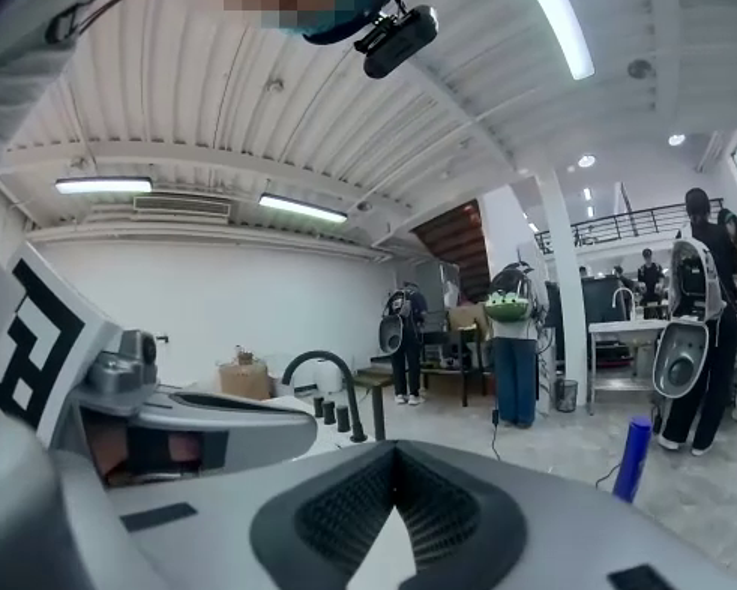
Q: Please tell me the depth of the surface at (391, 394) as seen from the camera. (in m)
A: 3.005 metres
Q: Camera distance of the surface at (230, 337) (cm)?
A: 319.2 centimetres
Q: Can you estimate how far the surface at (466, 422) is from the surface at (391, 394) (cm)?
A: 140.3 centimetres
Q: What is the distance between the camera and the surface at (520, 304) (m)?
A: 1.421 metres
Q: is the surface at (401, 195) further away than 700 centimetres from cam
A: no
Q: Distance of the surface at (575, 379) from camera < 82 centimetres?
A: no
